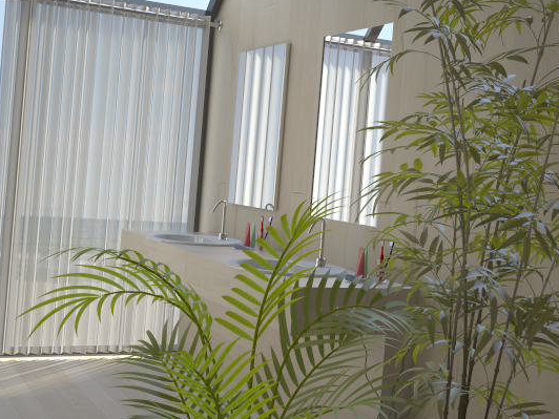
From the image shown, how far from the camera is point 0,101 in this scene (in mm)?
5323

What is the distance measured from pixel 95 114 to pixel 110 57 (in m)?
0.35

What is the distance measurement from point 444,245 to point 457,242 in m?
0.08

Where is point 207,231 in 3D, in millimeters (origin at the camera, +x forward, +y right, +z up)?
(5771, -437, -133)

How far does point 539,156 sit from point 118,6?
3.28 m

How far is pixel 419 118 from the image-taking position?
8.10 ft

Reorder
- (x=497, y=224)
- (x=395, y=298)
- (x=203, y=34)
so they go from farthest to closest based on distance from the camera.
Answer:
1. (x=203, y=34)
2. (x=395, y=298)
3. (x=497, y=224)

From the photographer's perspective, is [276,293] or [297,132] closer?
[276,293]

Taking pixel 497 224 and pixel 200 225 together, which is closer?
pixel 497 224

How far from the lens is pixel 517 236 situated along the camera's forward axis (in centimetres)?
203

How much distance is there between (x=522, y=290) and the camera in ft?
9.83

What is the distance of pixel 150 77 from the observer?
18.4 ft

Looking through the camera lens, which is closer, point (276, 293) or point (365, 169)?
point (276, 293)

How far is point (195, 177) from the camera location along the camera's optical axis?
18.9 feet

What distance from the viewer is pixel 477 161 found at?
222 cm

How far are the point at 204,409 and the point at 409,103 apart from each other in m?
2.02

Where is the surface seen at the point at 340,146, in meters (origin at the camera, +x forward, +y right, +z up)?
(4.23, 0.28, 0.29)

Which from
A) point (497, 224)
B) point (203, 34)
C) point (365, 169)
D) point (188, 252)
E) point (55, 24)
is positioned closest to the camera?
point (497, 224)

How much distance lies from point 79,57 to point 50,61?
0.18 metres

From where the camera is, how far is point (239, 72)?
17.6 feet

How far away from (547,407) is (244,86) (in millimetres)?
2952

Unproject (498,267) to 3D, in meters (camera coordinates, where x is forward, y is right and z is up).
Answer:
(2.26, 0.54, -0.14)

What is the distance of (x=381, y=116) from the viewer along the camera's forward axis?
3903mm
